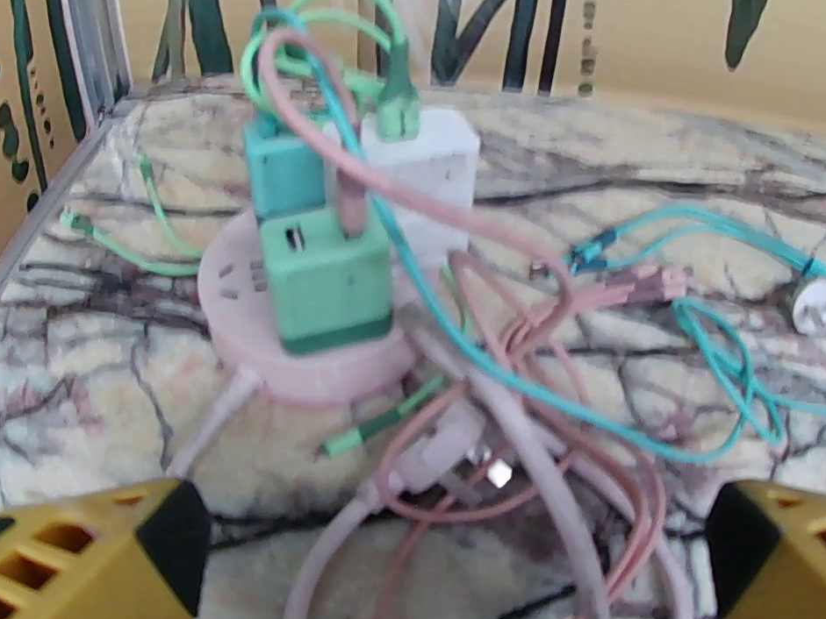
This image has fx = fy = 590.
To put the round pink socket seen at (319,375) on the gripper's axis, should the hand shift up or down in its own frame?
down
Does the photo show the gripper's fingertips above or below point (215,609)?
above
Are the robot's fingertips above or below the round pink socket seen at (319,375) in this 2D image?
below
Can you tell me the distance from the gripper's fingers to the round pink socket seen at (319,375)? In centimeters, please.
12.0 centimeters
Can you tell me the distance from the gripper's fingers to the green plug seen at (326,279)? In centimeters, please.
10.1 centimeters
